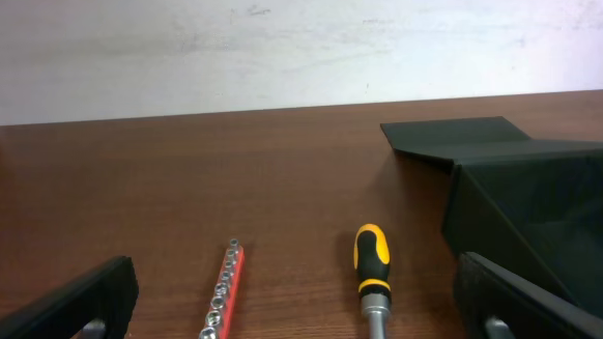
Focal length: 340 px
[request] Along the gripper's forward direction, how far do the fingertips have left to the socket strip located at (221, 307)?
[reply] Close to 10.5cm.
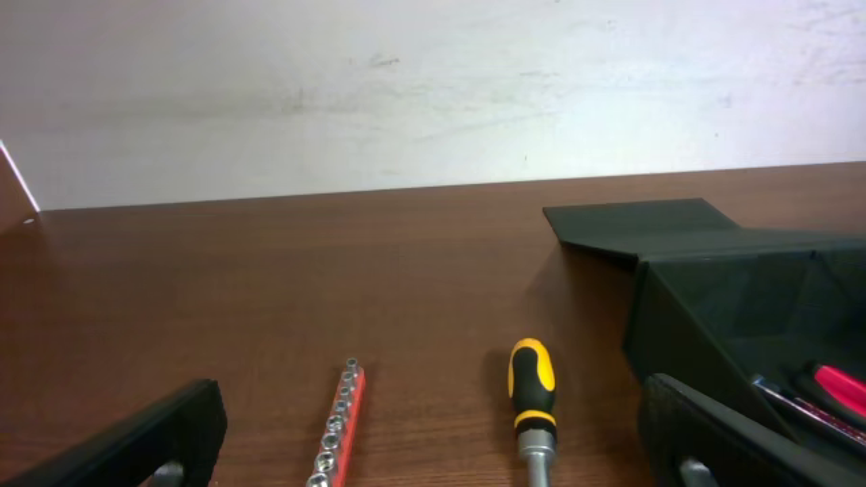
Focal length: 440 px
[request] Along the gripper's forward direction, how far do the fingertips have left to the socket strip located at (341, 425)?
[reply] Close to 12.0cm.
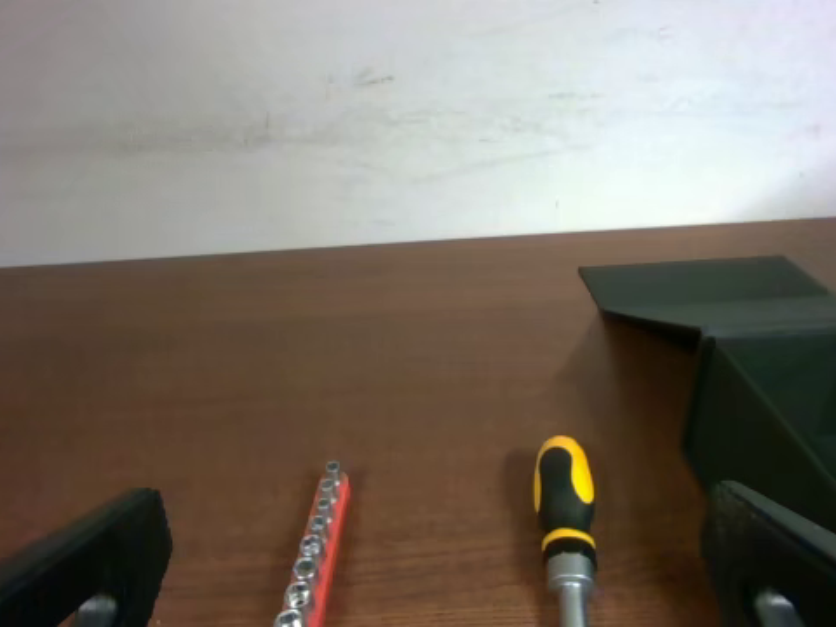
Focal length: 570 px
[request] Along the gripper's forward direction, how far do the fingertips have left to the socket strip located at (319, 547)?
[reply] Close to 12.0cm.
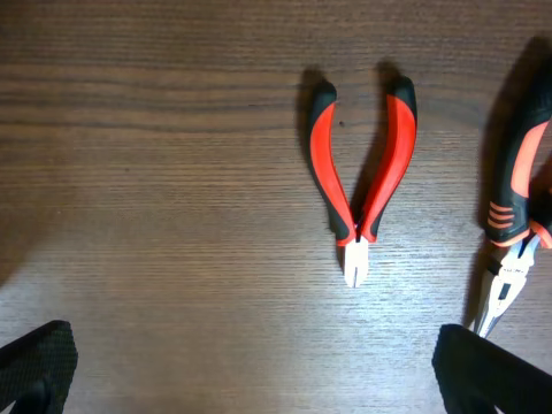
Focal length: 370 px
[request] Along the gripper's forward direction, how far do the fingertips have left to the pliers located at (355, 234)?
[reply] Close to 10.0cm.
